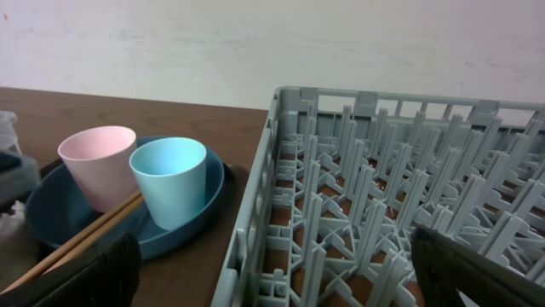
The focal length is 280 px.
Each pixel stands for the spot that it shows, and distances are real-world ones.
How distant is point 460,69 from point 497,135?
6.13 inches

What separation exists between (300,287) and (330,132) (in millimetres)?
278

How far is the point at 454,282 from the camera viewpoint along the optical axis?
0.228ft

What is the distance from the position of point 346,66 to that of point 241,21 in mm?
223

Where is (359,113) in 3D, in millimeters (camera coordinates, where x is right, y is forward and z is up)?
(145, 446, 62)

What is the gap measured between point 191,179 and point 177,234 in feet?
0.179

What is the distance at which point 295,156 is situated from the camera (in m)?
0.430

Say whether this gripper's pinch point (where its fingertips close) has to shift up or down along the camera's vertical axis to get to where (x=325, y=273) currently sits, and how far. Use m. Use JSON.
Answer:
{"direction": "down", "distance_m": 0.076}

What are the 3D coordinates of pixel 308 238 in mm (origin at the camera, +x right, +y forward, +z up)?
(37, 261, -81)

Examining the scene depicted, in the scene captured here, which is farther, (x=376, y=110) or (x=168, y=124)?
(x=168, y=124)

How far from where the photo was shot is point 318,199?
23.8 cm

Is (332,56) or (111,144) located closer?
(111,144)

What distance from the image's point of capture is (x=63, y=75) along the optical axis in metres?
0.651

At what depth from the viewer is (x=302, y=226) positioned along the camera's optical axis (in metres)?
0.313

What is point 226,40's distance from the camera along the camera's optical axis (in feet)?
1.817

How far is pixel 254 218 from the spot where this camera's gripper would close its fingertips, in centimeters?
13.2

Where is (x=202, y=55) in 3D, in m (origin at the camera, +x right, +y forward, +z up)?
(-0.142, 0.577, 0.202)

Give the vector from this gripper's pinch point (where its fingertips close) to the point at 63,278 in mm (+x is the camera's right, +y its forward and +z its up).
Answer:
(-48, -32, 6)

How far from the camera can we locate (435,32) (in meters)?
0.492

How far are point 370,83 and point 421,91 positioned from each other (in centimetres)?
10.2

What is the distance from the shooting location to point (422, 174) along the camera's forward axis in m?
0.268

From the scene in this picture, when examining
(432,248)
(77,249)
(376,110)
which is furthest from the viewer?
(376,110)

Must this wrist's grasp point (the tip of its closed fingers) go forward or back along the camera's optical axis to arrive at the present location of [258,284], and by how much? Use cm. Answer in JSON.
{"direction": "forward", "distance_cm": 15.0}

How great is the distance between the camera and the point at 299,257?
0.894ft

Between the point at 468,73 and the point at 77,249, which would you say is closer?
the point at 77,249

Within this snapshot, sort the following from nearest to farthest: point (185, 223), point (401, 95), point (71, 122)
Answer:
point (185, 223), point (401, 95), point (71, 122)

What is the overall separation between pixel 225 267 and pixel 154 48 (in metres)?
0.555
